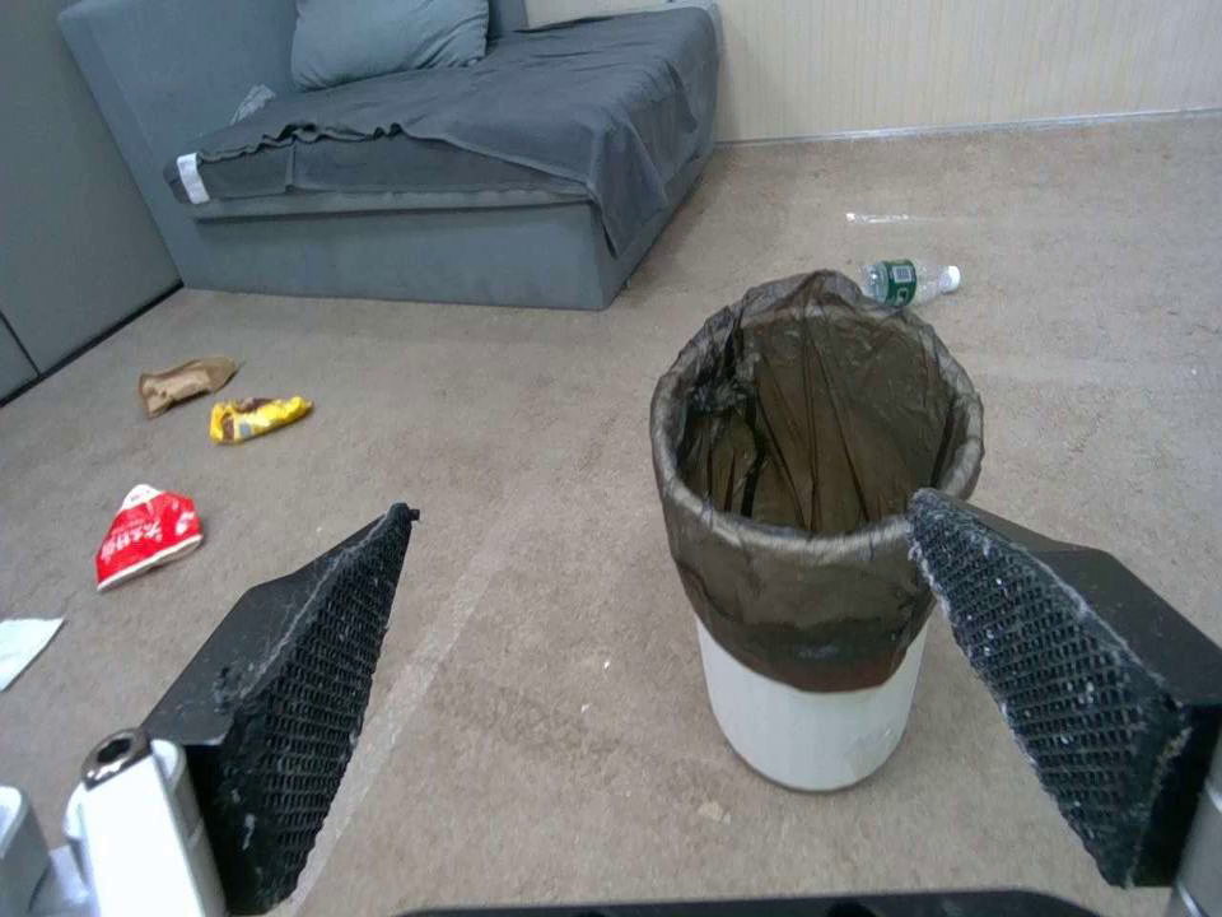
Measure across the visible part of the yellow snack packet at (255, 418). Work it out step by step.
True size ≈ 17.2 cm
Edges: (211, 424), (307, 413)
Size in pixels = √((307 - 211)² + (424 - 413)²) = 97 px
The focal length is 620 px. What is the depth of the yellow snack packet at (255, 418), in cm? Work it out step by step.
Depth = focal length · true size / size in pixels = 620 · 17.2 / 97 = 109.9 cm
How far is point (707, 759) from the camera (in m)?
0.518
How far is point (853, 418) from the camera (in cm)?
54.6
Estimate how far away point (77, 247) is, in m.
1.485
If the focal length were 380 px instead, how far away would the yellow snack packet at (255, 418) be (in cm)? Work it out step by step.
Depth = focal length · true size / size in pixels = 380 · 17.2 / 97 = 67.4 cm
